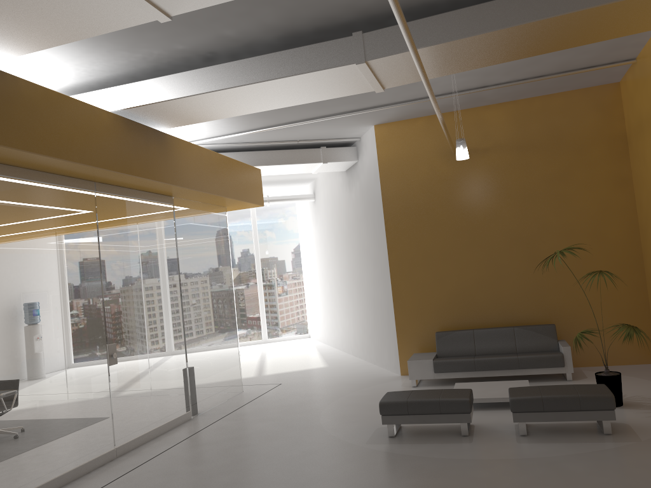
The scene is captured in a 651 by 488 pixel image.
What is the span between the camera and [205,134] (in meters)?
9.67

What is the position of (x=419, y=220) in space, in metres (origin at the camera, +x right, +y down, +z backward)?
(1.65, -0.41, -9.91)

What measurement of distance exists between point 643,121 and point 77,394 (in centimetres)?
818

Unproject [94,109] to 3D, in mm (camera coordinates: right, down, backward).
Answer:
(-2529, -1471, -6169)

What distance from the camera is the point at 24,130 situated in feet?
17.0

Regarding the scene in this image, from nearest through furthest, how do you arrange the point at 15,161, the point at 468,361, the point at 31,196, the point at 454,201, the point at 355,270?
the point at 15,161, the point at 31,196, the point at 468,361, the point at 454,201, the point at 355,270

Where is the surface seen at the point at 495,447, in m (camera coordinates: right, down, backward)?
(1.71, 2.04, -5.65)

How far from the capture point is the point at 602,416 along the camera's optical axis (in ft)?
18.6

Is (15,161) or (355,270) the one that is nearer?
(15,161)

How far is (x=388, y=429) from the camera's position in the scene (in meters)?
6.34

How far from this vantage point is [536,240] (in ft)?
30.7

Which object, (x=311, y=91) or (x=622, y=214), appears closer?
(x=311, y=91)

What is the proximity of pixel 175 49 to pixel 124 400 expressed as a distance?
418 cm

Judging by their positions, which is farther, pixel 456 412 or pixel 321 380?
pixel 321 380

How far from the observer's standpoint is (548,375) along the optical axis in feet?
28.6

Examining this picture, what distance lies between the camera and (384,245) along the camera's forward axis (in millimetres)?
10171

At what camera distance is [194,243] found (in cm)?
889

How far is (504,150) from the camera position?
9524 mm

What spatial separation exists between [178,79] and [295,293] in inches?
469

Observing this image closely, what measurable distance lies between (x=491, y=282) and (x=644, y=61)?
396 cm

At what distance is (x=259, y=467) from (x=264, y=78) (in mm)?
4079

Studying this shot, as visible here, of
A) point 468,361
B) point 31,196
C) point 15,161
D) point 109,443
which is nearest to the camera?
point 15,161

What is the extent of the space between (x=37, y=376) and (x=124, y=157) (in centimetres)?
258
